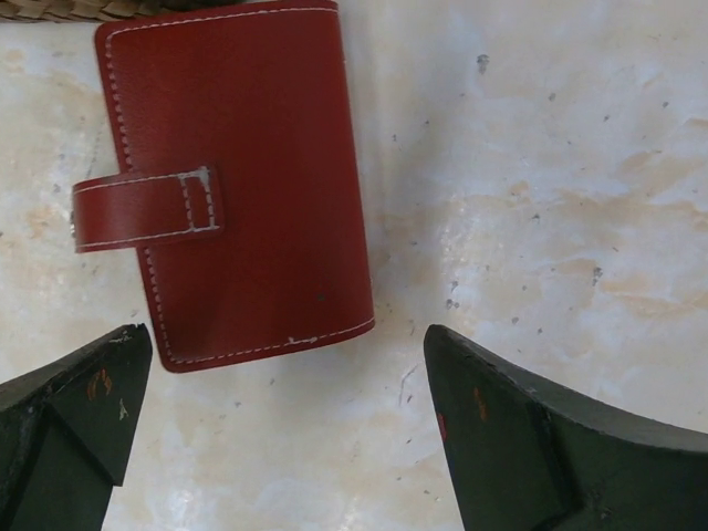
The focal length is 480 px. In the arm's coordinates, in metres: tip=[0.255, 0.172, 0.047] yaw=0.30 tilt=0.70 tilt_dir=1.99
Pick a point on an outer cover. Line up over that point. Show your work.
Outer cover: at (231, 199)
Going straight down, the gripper lands at: (283, 333)
Gap right in the image ≈ -0.015 m
Gap up in the image ≈ 0.041 m
Image right, in the arm's axes = (cos(yaw), sin(yaw)) = (cos(0.30), sin(0.30)) = (0.955, 0.296)
Image up, in the arm's axes = (-sin(yaw), cos(yaw)) = (-0.296, 0.955)
Move = gap right · image right + gap up · image up = -0.015 · (0.955, 0.296) + 0.041 · (-0.296, 0.955) = (-0.026, 0.035) m
New position = tip + move = (0.255, 0.172) + (-0.026, 0.035) = (0.229, 0.207) m
Length of the move = √((-0.026)² + 0.035²) = 0.044 m
Lined up already (within 0.02 m)? 0.044 ≥ 0.02, so no
